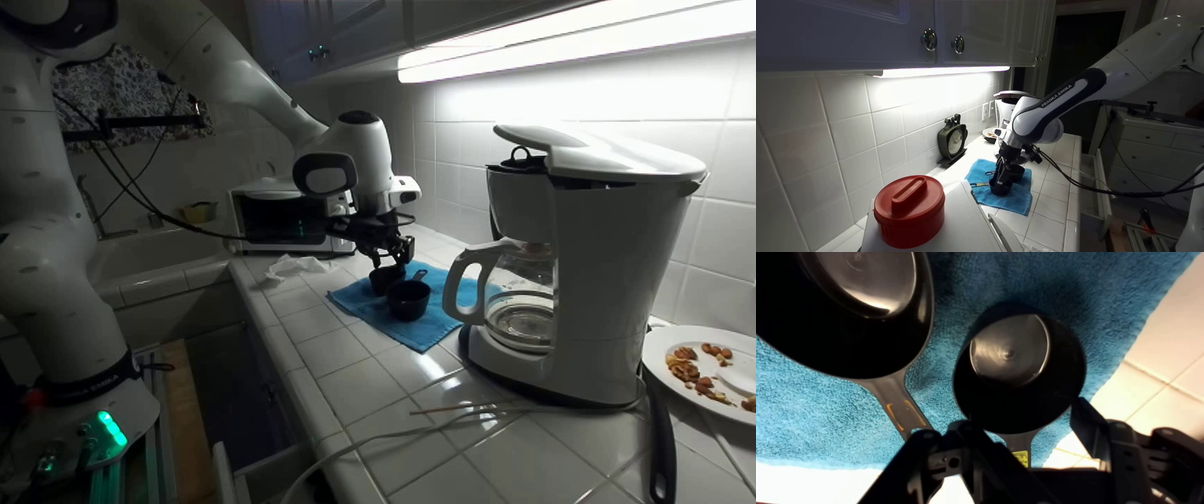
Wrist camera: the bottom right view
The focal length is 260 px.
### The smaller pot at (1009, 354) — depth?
7.2 in

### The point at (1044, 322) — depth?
6.7 in

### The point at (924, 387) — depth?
7.6 in

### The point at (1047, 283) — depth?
6.0 in

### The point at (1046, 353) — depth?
7.3 in

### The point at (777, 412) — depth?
7.8 in

